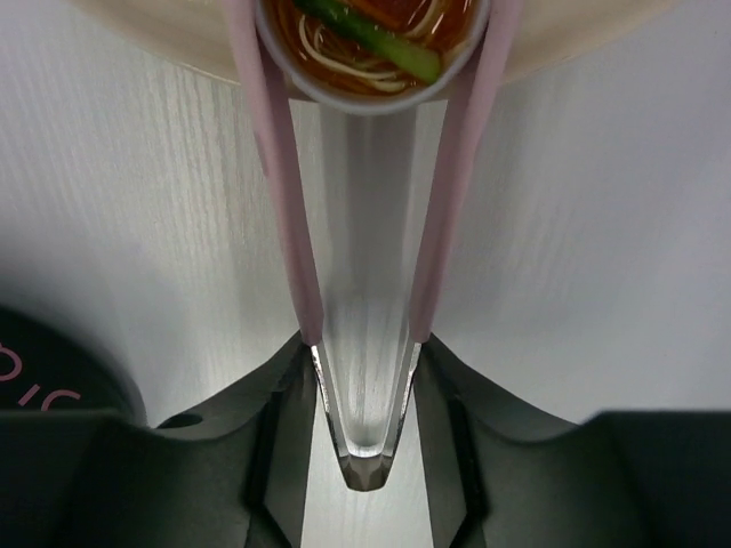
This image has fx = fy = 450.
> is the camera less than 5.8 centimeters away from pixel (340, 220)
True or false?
false
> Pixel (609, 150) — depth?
approximately 12 centimeters
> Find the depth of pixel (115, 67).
approximately 11 centimeters
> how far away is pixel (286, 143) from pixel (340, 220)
approximately 4 centimeters
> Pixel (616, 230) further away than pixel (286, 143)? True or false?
true
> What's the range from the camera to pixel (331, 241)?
approximately 14 centimeters
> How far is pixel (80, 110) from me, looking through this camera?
approximately 12 centimeters
